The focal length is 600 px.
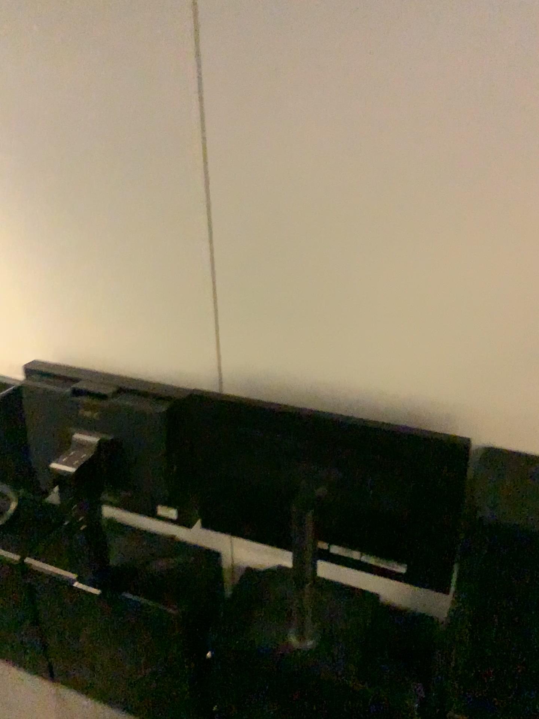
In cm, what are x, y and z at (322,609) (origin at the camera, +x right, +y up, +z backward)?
(12, -55, -127)

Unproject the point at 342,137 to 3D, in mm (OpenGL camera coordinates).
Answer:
(123, 354, -989)

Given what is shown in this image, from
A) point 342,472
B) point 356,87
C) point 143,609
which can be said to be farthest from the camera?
point 143,609

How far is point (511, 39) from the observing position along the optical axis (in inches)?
33.4

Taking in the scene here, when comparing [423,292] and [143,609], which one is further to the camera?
[143,609]

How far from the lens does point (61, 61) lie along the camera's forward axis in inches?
45.5

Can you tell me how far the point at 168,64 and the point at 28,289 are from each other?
66 centimetres

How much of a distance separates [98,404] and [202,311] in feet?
1.06

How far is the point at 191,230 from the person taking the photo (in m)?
1.17

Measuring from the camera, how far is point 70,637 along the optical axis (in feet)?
5.51

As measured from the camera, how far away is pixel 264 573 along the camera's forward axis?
1.45 m

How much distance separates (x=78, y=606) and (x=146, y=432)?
639 mm

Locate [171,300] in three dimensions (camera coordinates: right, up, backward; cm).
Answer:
(-21, 11, -127)

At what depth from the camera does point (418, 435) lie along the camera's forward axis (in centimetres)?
112

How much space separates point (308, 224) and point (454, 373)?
14.8 inches

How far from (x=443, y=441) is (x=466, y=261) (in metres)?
0.34

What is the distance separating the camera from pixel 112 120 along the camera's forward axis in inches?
45.3

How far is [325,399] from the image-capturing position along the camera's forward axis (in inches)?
47.8

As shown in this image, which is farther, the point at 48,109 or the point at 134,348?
the point at 134,348

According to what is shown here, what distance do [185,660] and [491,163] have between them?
1.29 metres

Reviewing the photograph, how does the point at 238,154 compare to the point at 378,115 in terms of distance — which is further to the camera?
the point at 238,154

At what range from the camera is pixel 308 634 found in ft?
4.11

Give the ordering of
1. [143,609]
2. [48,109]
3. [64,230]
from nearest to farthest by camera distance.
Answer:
[48,109] < [64,230] < [143,609]
